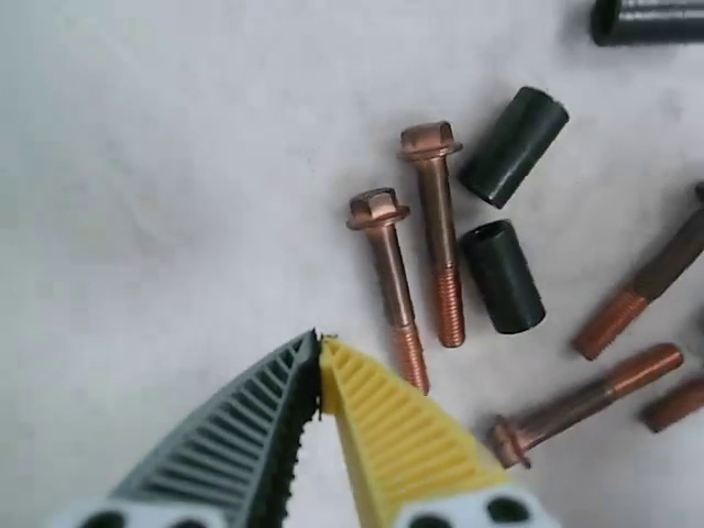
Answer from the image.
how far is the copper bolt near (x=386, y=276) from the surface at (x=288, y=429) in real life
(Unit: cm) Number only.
7.5
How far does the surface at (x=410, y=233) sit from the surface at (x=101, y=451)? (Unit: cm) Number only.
14.4
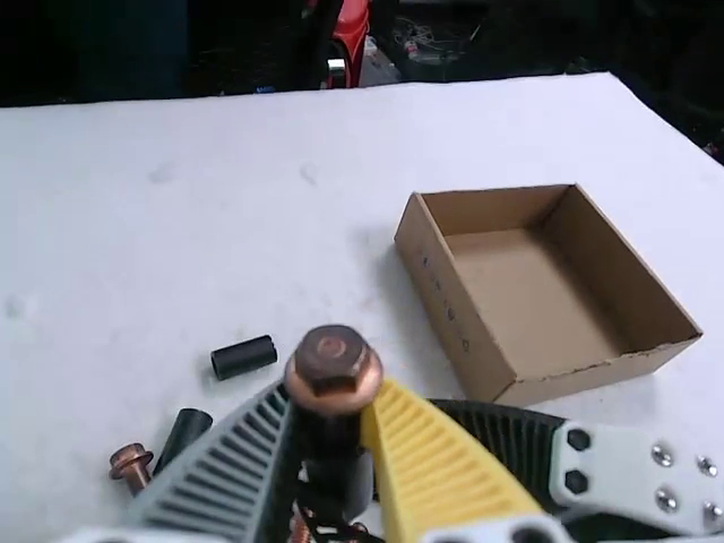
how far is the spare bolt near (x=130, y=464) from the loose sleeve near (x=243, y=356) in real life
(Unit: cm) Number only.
8.5
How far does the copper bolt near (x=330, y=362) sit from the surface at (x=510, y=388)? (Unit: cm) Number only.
23.1
